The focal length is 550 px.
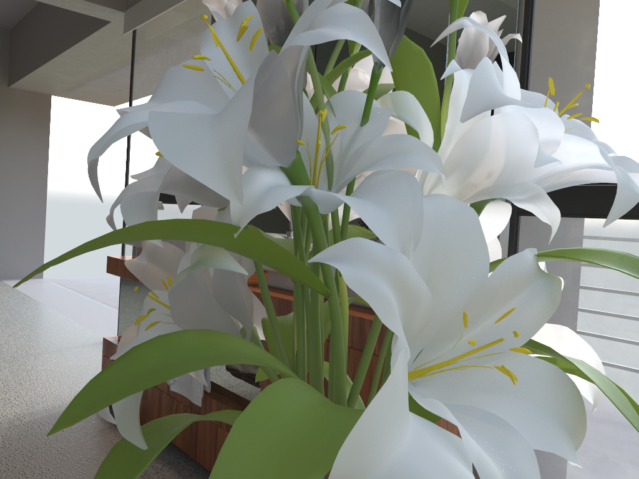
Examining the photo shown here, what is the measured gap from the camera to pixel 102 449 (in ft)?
7.08

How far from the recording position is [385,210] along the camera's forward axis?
333 mm

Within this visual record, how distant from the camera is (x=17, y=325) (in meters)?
4.25

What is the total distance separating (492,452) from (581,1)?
6476mm

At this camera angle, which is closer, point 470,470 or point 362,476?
point 362,476

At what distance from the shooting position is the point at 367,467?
0.82ft

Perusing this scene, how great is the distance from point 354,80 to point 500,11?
1.29 metres

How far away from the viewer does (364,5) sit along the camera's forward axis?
523 mm

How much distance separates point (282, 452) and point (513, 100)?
9.5 inches

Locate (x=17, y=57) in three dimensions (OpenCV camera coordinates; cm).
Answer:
(-343, -202, 630)

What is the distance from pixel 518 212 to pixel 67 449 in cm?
187

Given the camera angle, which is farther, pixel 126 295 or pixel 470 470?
pixel 126 295

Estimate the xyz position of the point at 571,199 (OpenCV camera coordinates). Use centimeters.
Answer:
(67, -9, 148)

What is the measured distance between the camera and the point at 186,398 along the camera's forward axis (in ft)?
6.72

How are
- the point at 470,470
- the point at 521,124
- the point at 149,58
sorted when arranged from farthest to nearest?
the point at 149,58 → the point at 521,124 → the point at 470,470

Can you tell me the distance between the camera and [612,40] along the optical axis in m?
3.44

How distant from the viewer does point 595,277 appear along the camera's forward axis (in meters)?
3.32

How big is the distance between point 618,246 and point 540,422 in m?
3.49

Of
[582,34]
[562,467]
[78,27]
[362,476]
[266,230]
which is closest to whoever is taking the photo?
[362,476]

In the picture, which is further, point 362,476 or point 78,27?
point 78,27

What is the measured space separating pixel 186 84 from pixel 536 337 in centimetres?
38

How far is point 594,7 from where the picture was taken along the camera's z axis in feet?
19.0

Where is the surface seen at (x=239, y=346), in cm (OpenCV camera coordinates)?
(-5, 7, 36)
